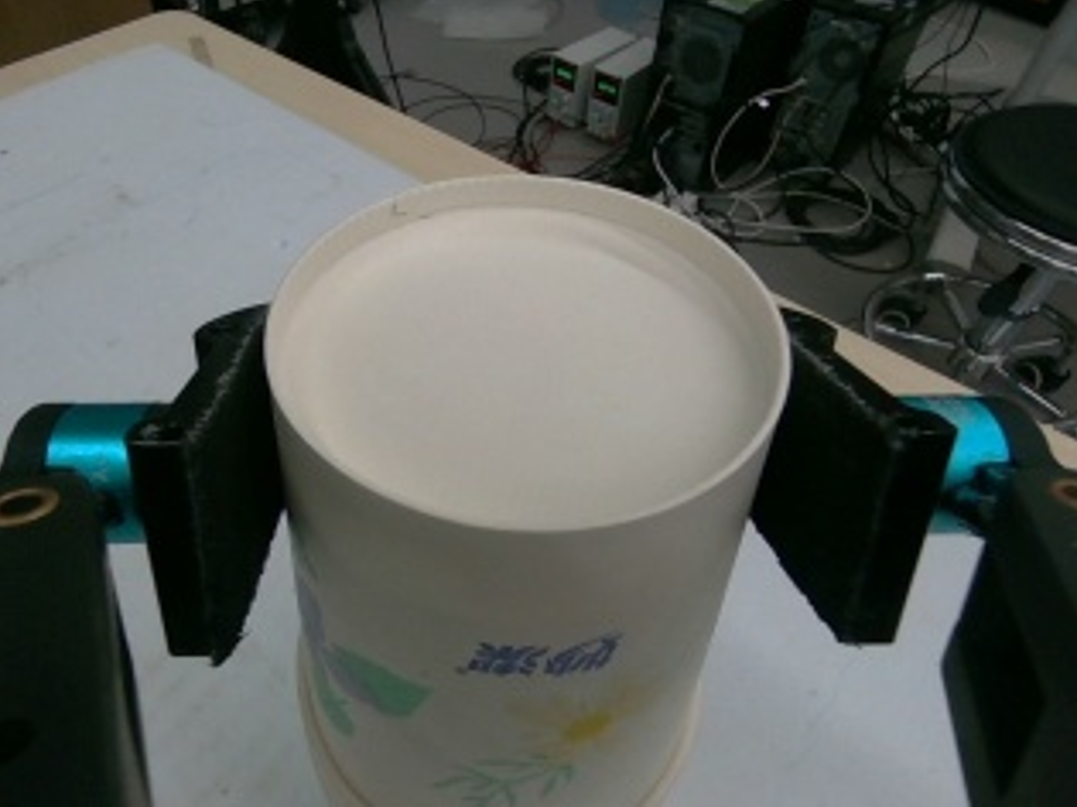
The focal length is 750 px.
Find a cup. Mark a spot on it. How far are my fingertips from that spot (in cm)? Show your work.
Where the fingertips would meet: pixel (506, 439), depth ≈ 11.2 cm
Cup: pixel (531, 353), depth ≈ 8.9 cm
Forward = object depth - fingertip depth = 8.9 - 11.2 = -2.3 cm
Right of the fingertips ≈ 0.1 cm
Down from the fingertips ≈ -1.2 cm
Straight-line distance = √(forward² + right² + down²) = √((-2.3)² + 0.1² + (-1.2)²) = 2.6 cm
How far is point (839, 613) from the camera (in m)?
0.084
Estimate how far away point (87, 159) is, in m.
0.457
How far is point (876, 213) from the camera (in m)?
1.505
